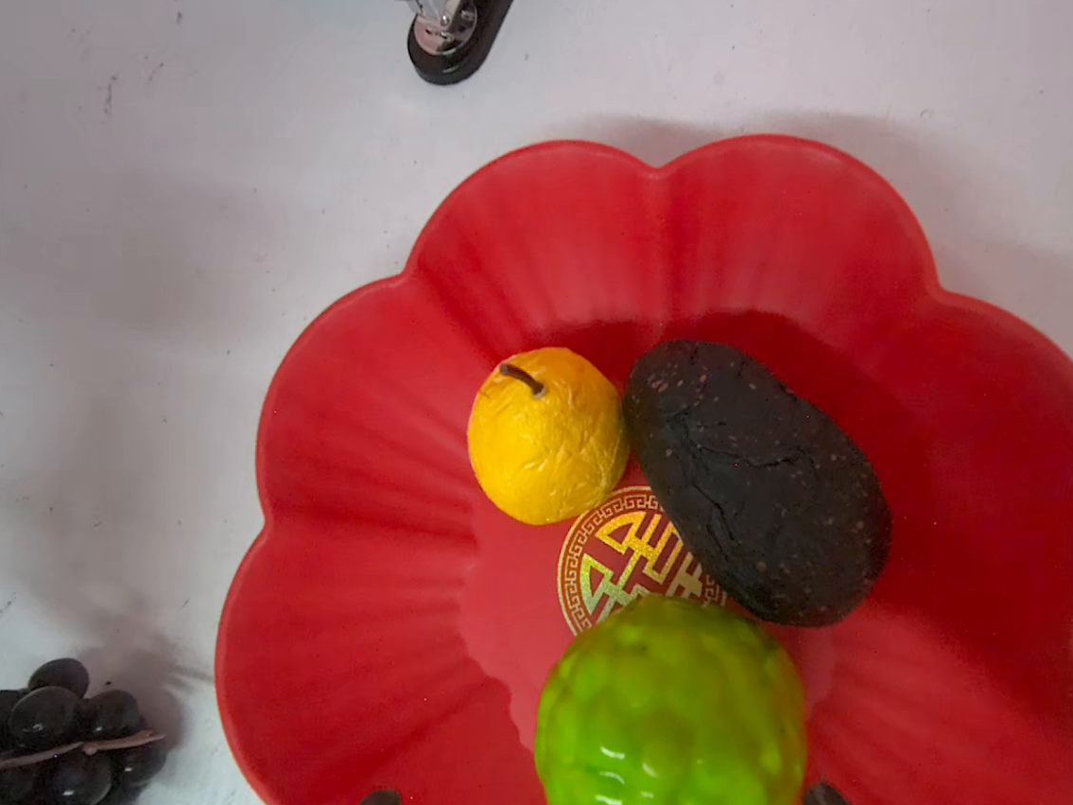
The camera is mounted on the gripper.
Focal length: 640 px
Input: In top-left-origin pixel coordinates, is the y of the dark avocado minus the y of the bumpy lime-green fruit at 670,725 negative or positive?
Output: negative
Input: Suppose a half-photo thumbnail must exclude the dark avocado. Which half, left or right, should it show?
Output: left
Input: If a loop walks image rows from top to bottom, which of the bumpy lime-green fruit at 670,725 or the dark avocado does it hit first?
Output: the dark avocado
